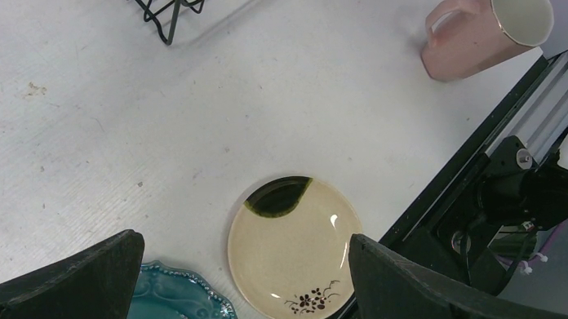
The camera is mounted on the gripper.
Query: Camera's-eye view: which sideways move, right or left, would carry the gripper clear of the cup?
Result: left
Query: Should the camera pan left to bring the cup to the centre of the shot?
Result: no
